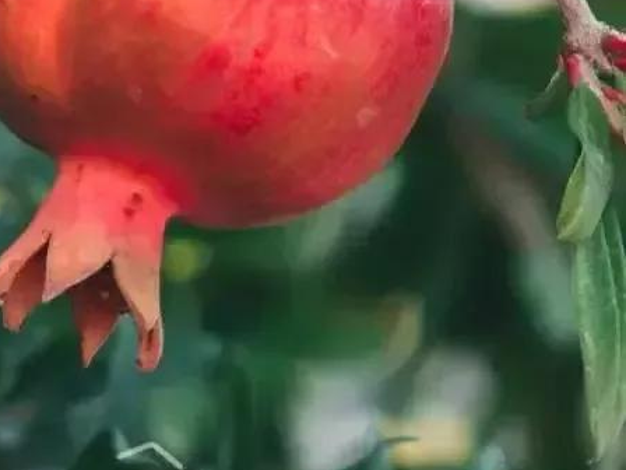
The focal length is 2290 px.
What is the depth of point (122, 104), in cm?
38.1
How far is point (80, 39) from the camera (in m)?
0.380
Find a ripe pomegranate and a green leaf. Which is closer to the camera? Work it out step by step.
Ripe pomegranate: pixel (193, 23), depth ~ 37.4 cm
Green leaf: pixel (601, 328), depth ~ 42.2 cm
Depths: 37.4 < 42.2
Closer: ripe pomegranate
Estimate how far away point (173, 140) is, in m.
0.381
